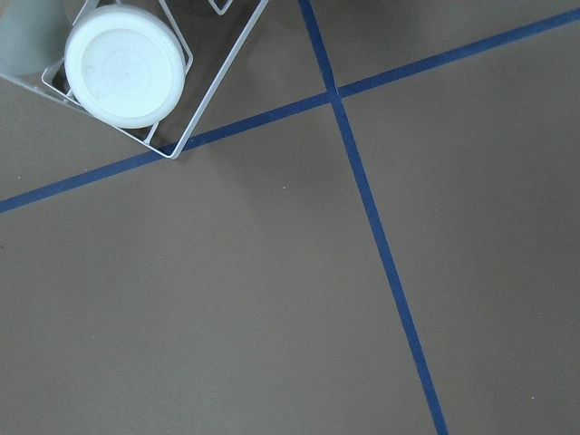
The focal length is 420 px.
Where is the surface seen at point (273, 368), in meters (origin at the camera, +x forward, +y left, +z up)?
(0.392, 0.016, -0.138)

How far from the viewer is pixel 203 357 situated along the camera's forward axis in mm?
393

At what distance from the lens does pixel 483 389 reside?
0.39 m

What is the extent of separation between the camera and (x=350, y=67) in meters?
0.37

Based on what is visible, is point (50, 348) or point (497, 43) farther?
point (50, 348)

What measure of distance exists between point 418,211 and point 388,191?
33 millimetres

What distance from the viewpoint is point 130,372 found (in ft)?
1.29

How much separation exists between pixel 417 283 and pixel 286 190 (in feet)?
0.48

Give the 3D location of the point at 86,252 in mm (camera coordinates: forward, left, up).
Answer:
(388, 188, -30)

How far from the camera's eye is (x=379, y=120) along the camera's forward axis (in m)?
0.38

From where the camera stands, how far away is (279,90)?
376 millimetres

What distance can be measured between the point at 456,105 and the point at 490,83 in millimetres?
36

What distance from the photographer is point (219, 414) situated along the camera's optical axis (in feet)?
1.30

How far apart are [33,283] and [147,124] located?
0.26 metres

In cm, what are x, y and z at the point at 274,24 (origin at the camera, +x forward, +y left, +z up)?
(37.2, 1.4, 17.2)

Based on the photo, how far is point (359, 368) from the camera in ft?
1.28

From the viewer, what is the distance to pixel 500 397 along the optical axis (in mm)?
391

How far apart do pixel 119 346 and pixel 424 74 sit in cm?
37.3

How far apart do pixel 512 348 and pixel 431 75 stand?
0.851 feet
